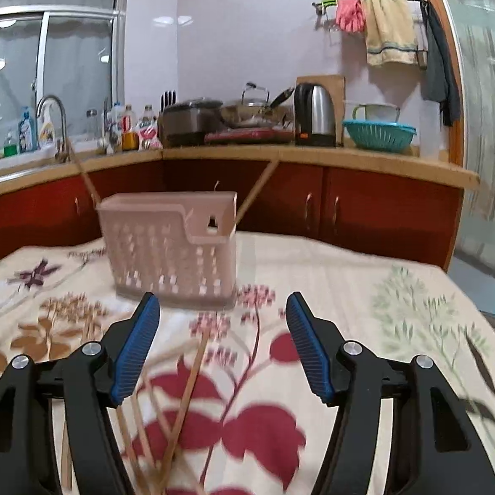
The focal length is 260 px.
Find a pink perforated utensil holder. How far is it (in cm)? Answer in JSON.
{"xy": [170, 245], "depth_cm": 31.2}
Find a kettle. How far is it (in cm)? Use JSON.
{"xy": [315, 116], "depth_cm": 75.2}
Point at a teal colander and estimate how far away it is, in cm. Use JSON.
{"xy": [369, 135], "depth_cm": 76.3}
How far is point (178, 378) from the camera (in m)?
0.23
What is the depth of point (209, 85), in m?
1.48
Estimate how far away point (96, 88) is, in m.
1.41
